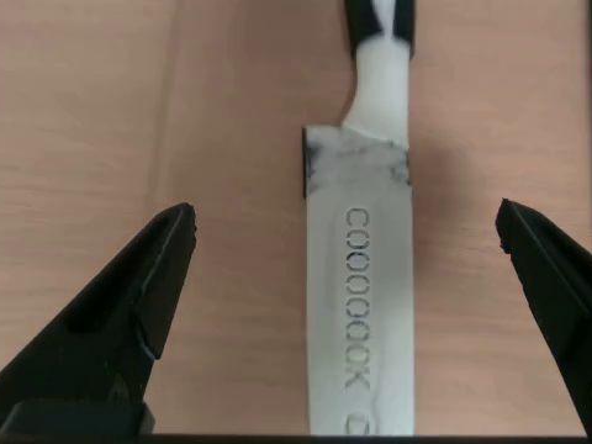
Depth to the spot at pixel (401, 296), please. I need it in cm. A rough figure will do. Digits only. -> 19
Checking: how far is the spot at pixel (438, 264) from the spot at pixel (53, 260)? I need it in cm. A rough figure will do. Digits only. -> 19
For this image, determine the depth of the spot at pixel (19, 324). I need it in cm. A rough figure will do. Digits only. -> 20
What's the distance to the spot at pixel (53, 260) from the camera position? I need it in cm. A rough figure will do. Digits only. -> 20
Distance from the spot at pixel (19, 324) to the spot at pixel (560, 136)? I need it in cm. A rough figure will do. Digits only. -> 28
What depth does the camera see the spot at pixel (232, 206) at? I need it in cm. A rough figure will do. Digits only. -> 21
